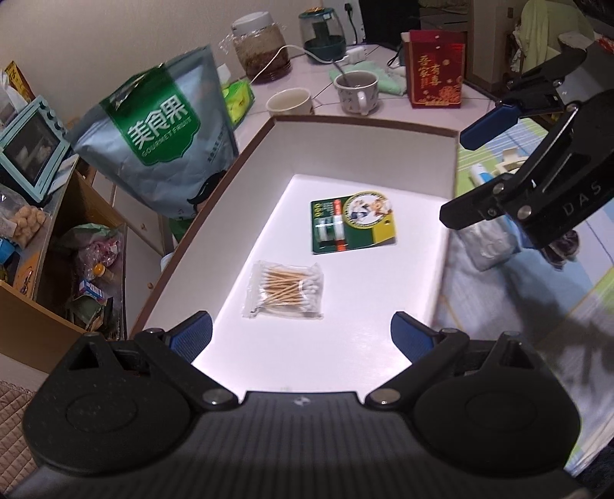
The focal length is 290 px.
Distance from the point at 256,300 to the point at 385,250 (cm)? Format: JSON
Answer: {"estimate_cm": 17.2}
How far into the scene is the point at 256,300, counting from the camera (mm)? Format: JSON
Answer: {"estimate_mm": 341}
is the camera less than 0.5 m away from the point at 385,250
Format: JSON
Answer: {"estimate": true}
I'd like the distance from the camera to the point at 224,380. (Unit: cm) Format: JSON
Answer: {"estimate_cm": 30.3}
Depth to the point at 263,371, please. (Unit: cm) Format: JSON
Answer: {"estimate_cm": 30.2}
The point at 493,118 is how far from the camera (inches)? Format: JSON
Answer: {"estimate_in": 6.3}
